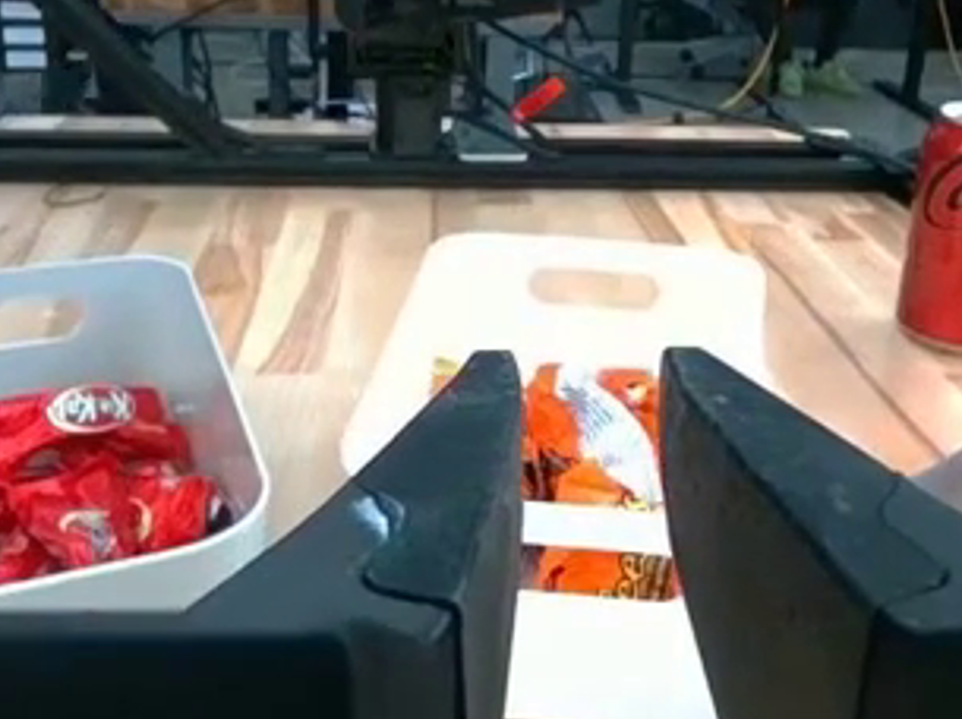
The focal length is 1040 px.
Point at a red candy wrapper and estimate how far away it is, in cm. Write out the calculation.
Pixel: (33, 436)
Endpoints: (61, 388), (72, 469)
Span in pixels = √((72 - 61)² + (469 - 388)²) = 82 px
Real span ≈ 2.9 cm
Depth = focal length · real span / span in pixels = 1040 · 2.9 / 82 = 36.8 cm
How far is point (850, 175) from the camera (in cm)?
78.9
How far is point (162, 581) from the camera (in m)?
0.24
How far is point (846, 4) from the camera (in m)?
4.26
